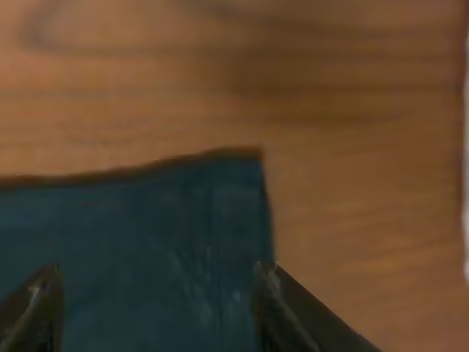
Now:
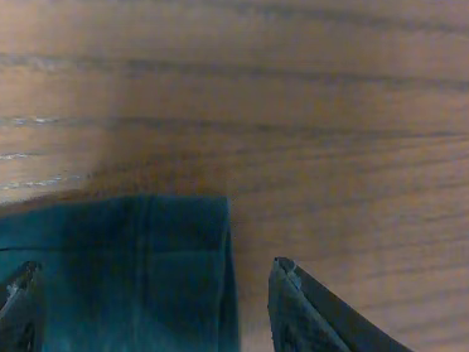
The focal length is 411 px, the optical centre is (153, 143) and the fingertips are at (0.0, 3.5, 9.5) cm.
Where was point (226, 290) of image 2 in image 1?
[262, 206]
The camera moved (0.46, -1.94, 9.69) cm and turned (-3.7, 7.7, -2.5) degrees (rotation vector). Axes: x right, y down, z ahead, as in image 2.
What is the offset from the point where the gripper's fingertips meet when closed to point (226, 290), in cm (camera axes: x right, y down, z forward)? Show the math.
In image 1: (262, 206)
Lens distortion: small
With the camera's turn undone = (262, 206) rotated by (3.7, -7.7, 2.5) degrees = (202, 181)
Disparity in y = 181 - 290 = -109 px
Pixels from centre = 181 - 143 = 38 px
Depth = (focal length * move down - pixels from centre * move ahead) / disparity = (411 * (-1.94) - 38 * 9.69) / (-109) = (-797.34 - 368.22) / (-109) = -1165.56 / (-109) = 10.7 cm
Right of the camera = (x - centre x) * depth / focal length = (226 - 153) * 10.7 / 411 = 1.9 cm
Down from the camera = (y - centre y) * depth / focal length = (290 - 143) * 10.7 / 411 = 3.8 cm
From the fingertips = (right, down, depth) - fingertips = (1.9, 3.8, 10.7) - (0.0, 3.5, 9.5) = (1.9, 0.3, 1.2) cm
Would the fingertips close on that exact spot? maybe
